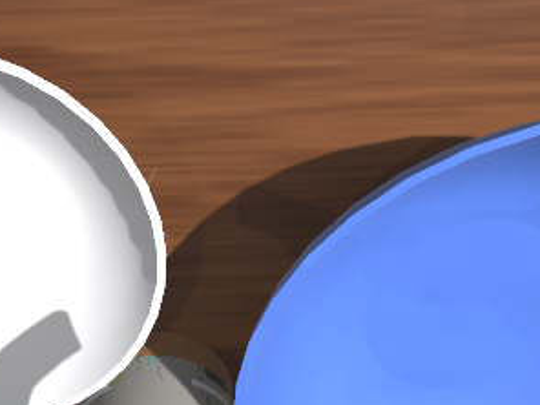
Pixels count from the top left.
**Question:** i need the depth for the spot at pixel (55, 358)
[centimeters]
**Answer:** 23.7 cm

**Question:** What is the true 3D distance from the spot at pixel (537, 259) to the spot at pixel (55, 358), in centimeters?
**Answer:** 18.5 cm

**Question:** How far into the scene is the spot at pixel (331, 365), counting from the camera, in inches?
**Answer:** 10.6 in

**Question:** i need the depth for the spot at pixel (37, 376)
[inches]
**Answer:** 9.3 in

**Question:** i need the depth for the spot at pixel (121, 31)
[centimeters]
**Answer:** 20.3 cm

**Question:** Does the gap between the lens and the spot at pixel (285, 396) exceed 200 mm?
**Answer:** yes

